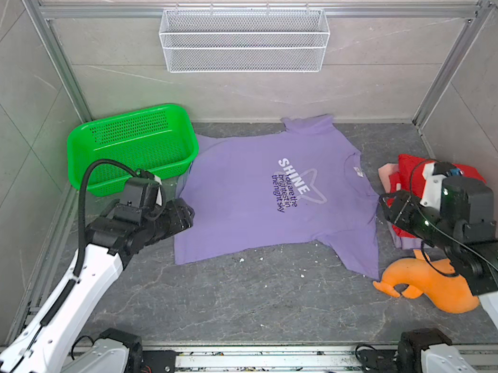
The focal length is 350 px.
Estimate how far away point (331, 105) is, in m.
1.21
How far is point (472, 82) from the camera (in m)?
1.03
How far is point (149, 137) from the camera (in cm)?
118.2
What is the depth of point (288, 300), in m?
0.85
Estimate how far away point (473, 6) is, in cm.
94.2
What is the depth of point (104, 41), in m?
1.02
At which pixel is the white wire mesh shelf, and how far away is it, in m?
(185, 44), 0.897 m
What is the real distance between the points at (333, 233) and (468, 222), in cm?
45.9
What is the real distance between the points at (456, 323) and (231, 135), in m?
0.81
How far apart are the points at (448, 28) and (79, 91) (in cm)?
115.2
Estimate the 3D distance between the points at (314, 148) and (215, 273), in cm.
53.5
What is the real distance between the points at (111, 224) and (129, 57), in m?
0.66
